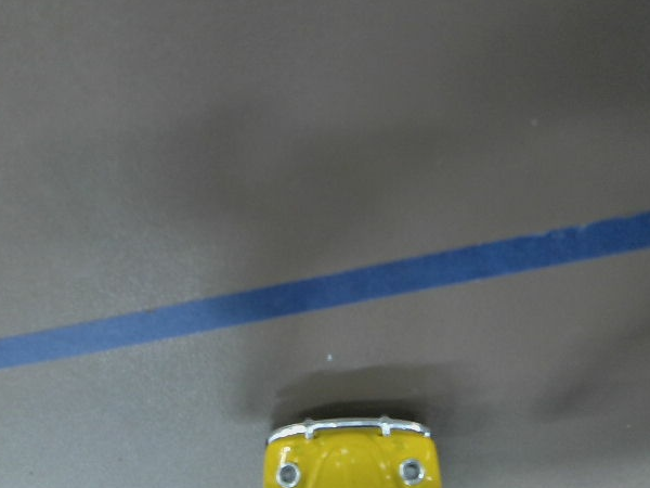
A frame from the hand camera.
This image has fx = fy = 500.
Relative to the camera, the point at (330, 277) sits at a depth of 11.1 centimeters.
The point at (288, 215) has a depth from the camera of 10.1 centimeters.
Of the point at (369, 432) and the point at (274, 196), the one sitting further away is the point at (369, 432).
